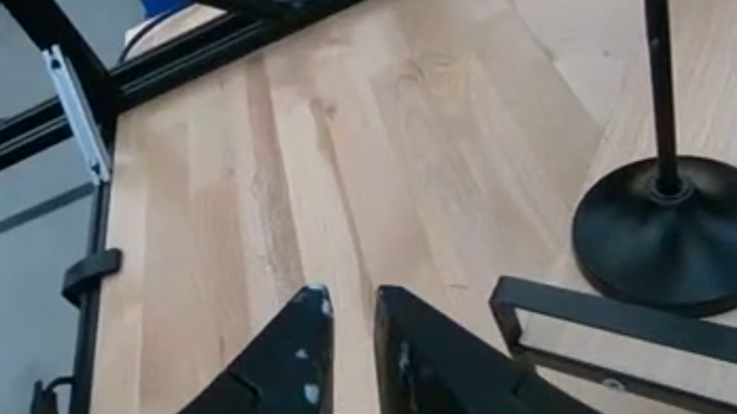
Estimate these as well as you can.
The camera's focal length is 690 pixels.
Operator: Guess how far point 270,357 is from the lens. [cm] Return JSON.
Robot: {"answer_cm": 7.8}
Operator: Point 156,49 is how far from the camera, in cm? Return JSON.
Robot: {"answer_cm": 78.5}
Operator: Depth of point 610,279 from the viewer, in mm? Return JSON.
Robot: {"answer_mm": 254}
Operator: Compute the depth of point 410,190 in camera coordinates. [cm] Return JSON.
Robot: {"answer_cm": 53.1}
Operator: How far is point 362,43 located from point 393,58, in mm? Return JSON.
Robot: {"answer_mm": 51}
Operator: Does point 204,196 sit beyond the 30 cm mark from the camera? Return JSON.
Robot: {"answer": true}
